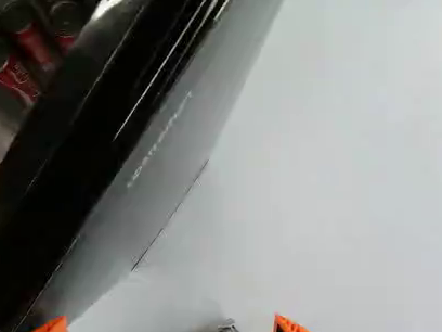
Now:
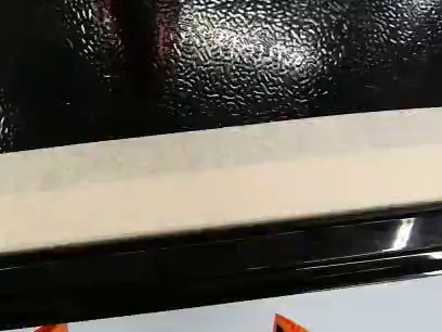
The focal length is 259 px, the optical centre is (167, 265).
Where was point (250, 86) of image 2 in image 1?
out of view
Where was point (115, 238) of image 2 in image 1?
out of view
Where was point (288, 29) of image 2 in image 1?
out of view
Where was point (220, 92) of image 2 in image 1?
out of view
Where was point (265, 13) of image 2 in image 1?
out of view
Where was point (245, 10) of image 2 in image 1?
out of view
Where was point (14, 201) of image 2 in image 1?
out of view
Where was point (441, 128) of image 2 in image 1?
out of view
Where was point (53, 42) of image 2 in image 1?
out of view
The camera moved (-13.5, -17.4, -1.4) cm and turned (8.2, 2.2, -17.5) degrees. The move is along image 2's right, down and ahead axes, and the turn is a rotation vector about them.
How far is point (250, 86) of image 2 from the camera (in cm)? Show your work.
In image 1: out of view, so can't triangulate
Depth by eye ≈ 13.5 cm
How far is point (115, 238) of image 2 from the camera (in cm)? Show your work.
In image 1: out of view, so can't triangulate
Depth by eye ≈ 13.1 cm
